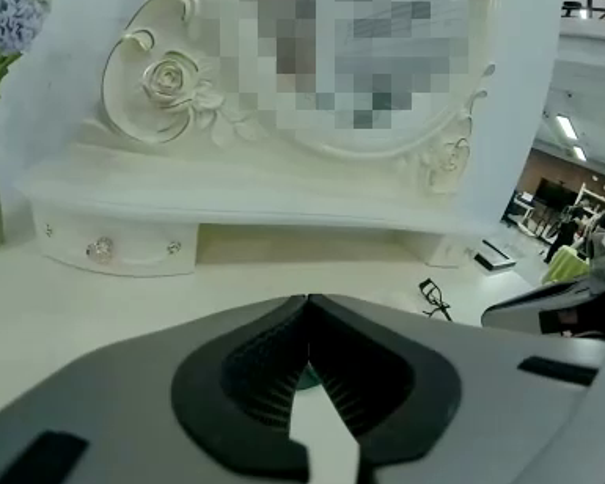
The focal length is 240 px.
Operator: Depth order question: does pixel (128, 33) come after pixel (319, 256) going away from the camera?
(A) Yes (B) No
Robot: (B)
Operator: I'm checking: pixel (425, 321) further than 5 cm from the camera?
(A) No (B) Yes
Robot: (B)
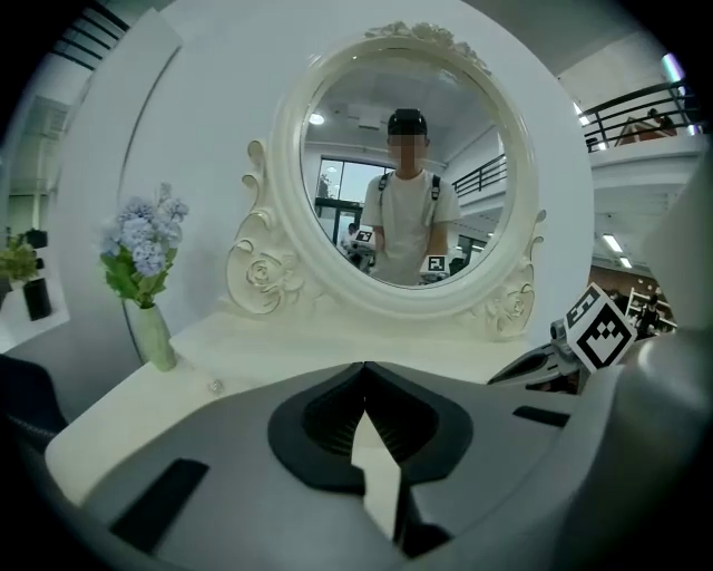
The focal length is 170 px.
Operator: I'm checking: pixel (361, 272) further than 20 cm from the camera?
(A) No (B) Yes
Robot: (B)
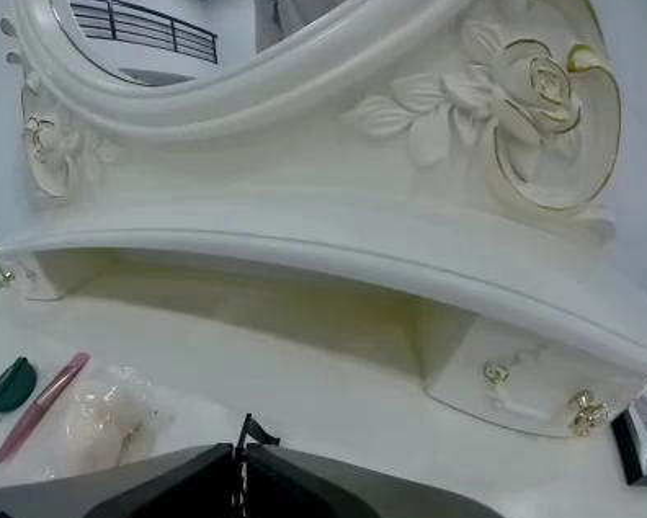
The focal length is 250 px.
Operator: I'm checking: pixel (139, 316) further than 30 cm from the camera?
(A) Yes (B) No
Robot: (B)
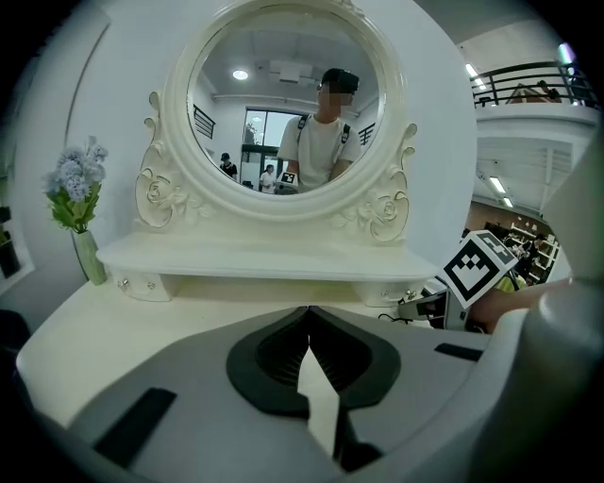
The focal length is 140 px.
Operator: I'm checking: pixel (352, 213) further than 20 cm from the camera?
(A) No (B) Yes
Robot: (B)
